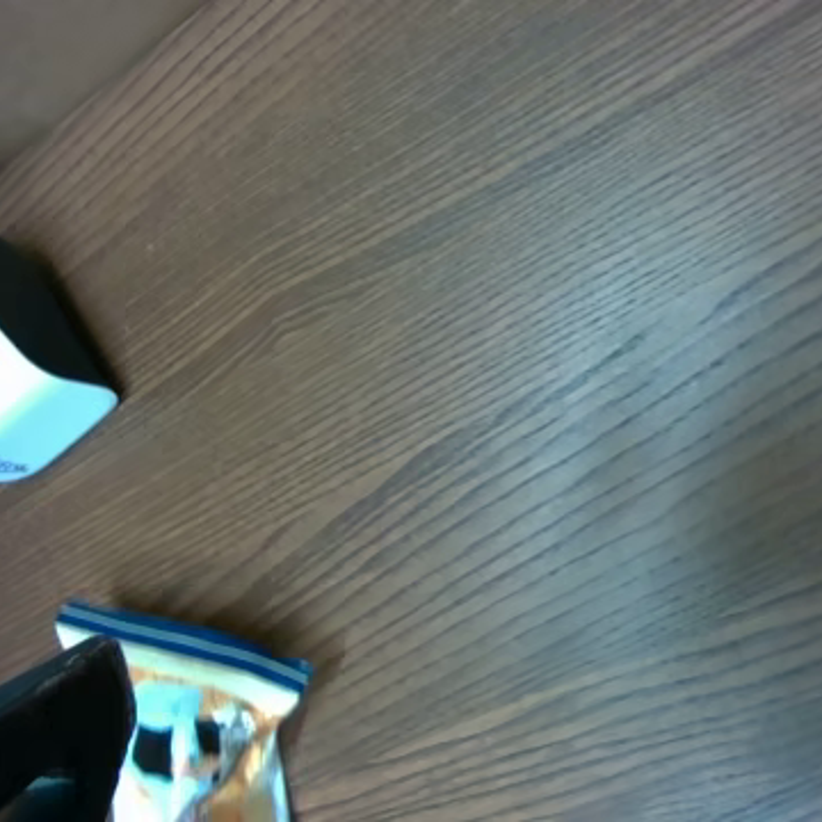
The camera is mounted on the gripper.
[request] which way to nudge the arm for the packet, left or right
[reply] left
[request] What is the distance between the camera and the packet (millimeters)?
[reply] ~349 millimetres
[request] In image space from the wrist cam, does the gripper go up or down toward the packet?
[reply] down
